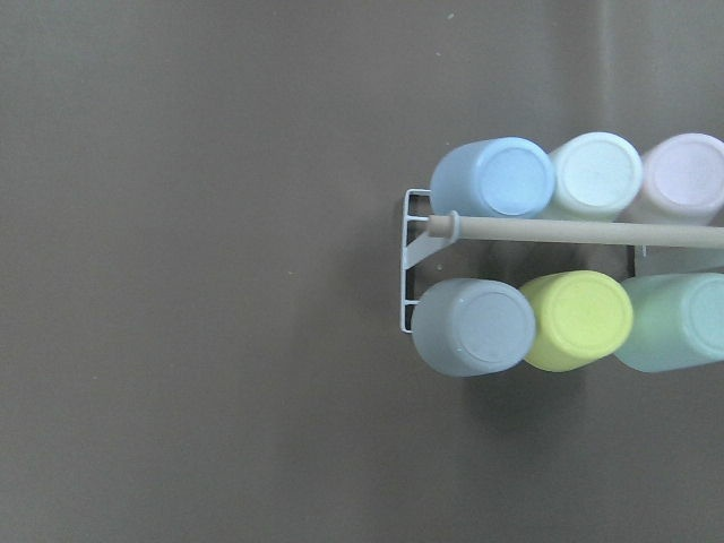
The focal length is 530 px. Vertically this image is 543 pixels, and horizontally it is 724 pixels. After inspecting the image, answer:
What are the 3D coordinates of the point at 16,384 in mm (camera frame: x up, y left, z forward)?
(-94, 299, 452)

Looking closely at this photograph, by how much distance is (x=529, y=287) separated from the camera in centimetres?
39.0

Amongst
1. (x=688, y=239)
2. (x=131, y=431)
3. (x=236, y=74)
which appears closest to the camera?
(x=688, y=239)

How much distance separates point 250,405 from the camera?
464 mm

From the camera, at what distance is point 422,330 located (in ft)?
1.241

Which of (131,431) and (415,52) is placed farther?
(415,52)

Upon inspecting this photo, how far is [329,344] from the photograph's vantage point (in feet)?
1.562

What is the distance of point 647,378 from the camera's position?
49.9 centimetres

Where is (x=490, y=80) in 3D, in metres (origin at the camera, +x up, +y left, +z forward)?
(0.192, -0.126, 0.520)

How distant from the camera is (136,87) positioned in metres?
0.489

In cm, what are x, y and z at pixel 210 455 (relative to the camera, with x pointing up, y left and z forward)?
(-15.7, 13.2, 45.7)

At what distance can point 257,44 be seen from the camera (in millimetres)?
505

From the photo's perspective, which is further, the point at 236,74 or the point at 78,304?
the point at 236,74

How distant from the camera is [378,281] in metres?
0.487

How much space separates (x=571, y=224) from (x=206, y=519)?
37.8 cm

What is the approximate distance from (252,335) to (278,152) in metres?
0.172

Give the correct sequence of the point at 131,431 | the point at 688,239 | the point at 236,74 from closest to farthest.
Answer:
the point at 688,239 < the point at 131,431 < the point at 236,74

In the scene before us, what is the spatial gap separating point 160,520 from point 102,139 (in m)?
0.342

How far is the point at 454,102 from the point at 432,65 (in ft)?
0.141

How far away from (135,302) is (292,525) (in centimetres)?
23.9

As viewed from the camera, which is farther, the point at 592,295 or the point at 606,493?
the point at 606,493

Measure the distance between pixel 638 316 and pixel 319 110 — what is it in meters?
0.328

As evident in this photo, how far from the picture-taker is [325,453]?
1.523 feet
